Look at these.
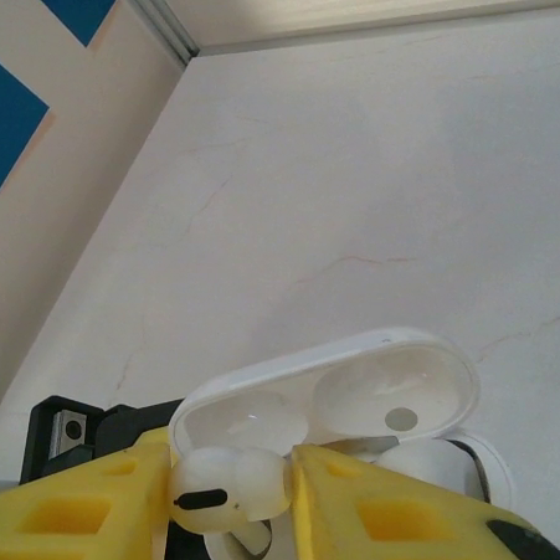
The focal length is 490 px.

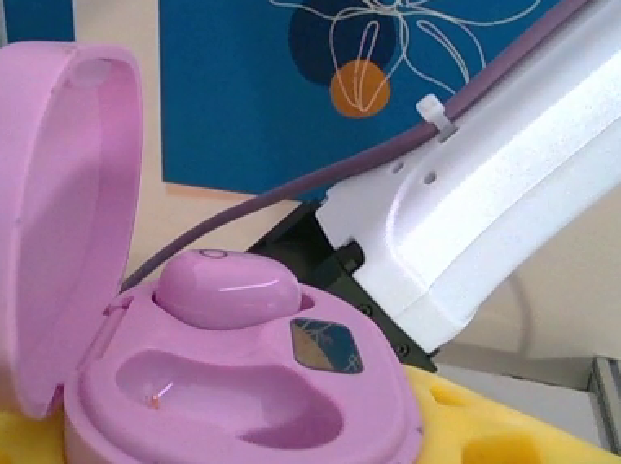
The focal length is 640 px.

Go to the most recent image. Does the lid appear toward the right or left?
left

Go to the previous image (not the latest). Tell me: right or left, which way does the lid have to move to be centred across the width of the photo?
left

